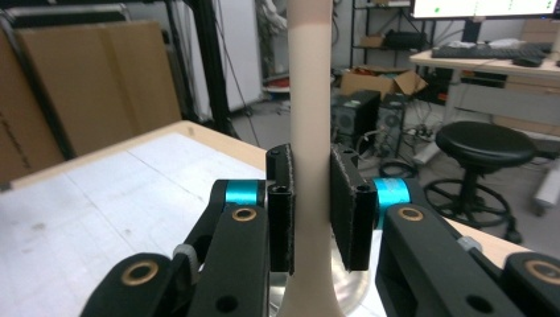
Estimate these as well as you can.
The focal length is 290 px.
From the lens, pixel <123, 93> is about 179 cm away.
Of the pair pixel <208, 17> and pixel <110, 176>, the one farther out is pixel <208, 17>.
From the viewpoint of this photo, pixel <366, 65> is 324 cm away.
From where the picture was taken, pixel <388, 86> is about 241 cm away.
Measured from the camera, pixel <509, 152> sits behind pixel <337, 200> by 86 cm.
